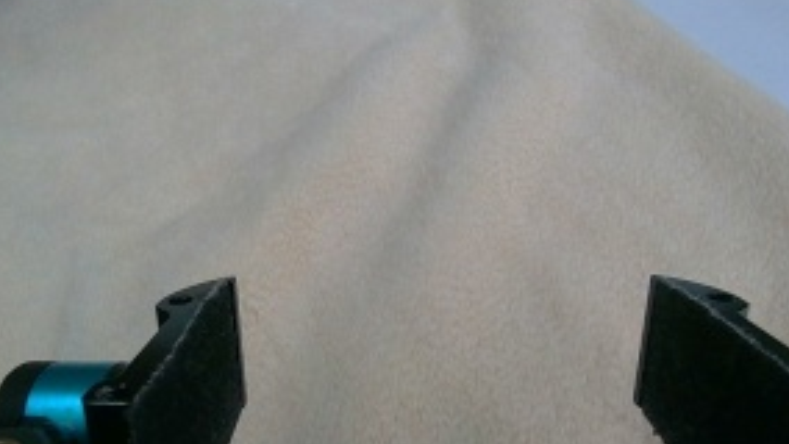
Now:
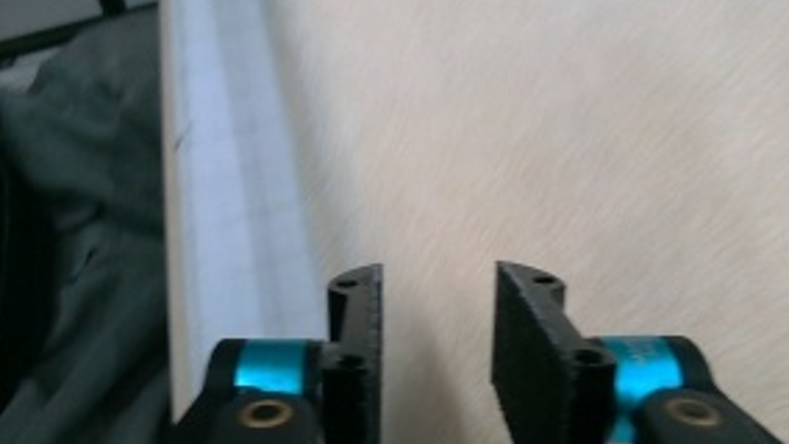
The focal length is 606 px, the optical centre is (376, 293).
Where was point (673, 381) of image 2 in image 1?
on the gripper
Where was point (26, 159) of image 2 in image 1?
out of view
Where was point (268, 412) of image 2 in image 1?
on the gripper
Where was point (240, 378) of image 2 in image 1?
on the gripper
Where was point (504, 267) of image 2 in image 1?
on the gripper
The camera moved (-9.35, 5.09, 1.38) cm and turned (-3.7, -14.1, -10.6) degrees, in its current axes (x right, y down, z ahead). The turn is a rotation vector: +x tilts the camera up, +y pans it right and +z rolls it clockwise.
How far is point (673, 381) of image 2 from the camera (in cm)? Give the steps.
In image 1: it moves with the camera, so can't triangulate
Estimated depth ≈ 7.7 cm
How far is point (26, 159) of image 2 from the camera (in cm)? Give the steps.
In image 1: out of view, so can't triangulate
Estimated depth ≈ 30.0 cm
